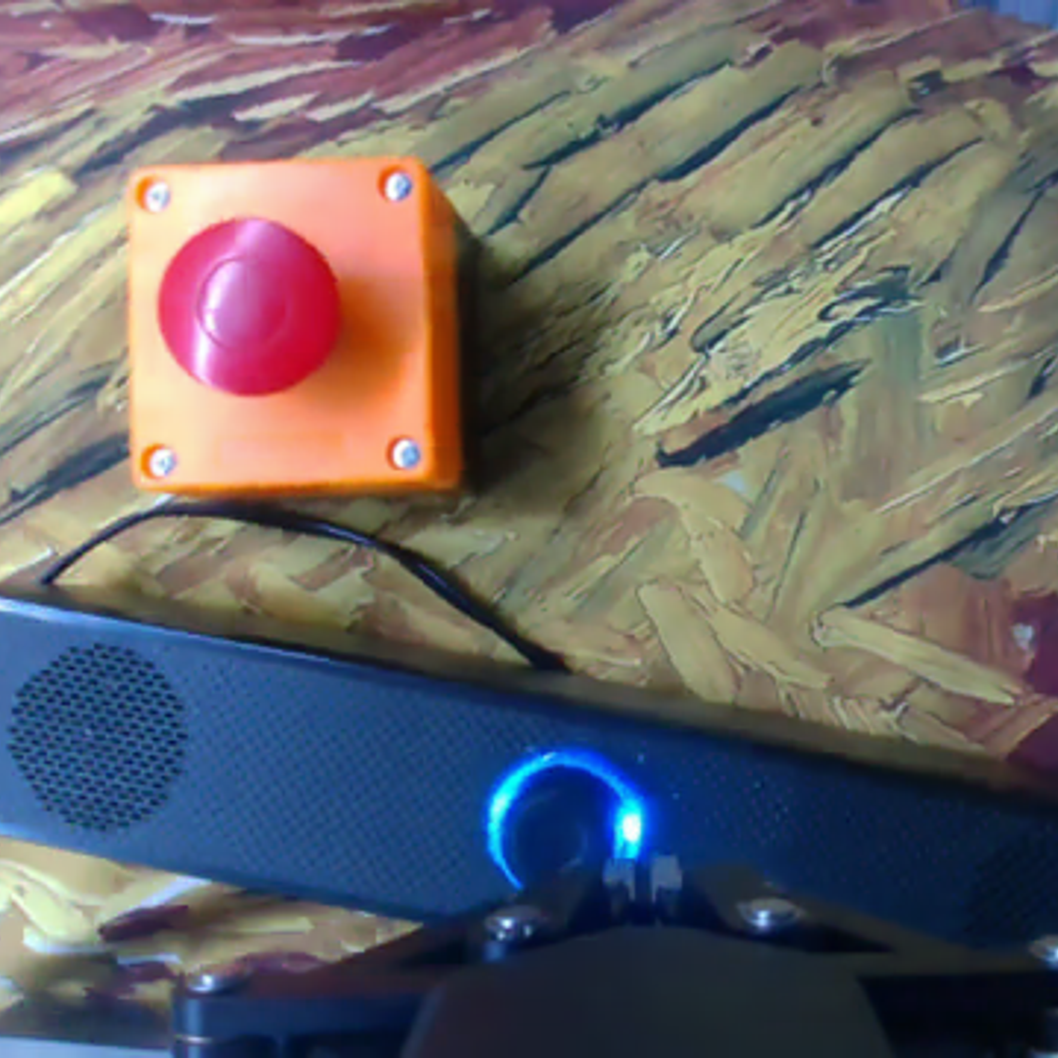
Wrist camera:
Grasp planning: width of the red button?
1.6 inches

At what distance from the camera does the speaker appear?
12.6 inches

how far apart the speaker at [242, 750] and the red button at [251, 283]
4.4 inches

